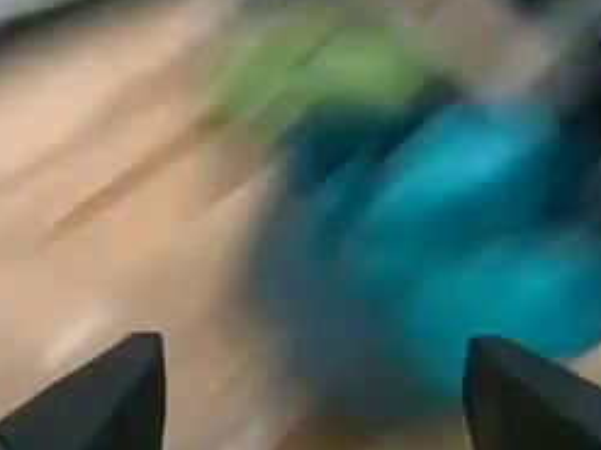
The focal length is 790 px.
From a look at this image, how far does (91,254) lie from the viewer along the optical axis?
486 mm

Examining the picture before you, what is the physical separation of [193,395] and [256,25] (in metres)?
0.334

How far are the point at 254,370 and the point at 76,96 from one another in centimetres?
23.8

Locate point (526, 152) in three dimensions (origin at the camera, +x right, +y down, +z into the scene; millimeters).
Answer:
(147, -48, 525)

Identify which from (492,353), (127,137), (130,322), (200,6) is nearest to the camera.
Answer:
(492,353)

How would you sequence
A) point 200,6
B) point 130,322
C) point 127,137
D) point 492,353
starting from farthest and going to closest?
point 200,6 → point 127,137 → point 130,322 → point 492,353

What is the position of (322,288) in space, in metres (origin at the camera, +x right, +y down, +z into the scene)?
(0.012, 0.038, 0.473)

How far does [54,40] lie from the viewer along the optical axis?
0.585 metres

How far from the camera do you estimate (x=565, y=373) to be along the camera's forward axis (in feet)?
0.301

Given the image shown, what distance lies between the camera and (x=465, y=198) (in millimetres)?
486

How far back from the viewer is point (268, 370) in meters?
0.494

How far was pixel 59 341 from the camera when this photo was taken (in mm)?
440

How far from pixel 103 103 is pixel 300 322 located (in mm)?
222

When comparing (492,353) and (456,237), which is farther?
(456,237)

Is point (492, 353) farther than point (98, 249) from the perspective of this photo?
No

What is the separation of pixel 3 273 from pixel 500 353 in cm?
40.4

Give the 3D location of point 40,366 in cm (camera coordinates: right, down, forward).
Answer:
(-14.4, 7.8, 42.5)

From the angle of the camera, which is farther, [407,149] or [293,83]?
[293,83]

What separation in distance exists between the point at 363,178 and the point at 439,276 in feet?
0.278

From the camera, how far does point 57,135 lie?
1.742ft

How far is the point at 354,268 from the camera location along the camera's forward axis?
1.532ft

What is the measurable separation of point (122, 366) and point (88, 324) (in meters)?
0.382

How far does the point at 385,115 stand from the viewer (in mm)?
515
